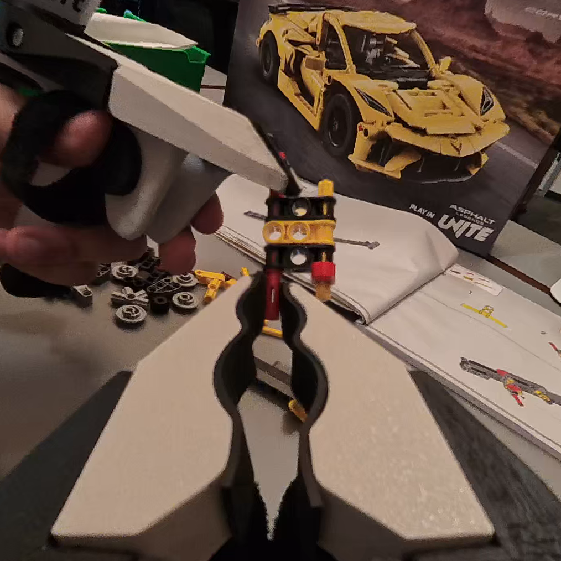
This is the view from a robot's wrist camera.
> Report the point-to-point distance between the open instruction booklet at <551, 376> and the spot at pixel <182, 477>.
35.4cm
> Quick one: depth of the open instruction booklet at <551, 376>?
33.8cm
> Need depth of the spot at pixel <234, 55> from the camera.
58.6cm
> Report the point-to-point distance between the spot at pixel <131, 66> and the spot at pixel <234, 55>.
47.2cm
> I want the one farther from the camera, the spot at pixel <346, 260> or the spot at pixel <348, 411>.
the spot at pixel <346, 260>
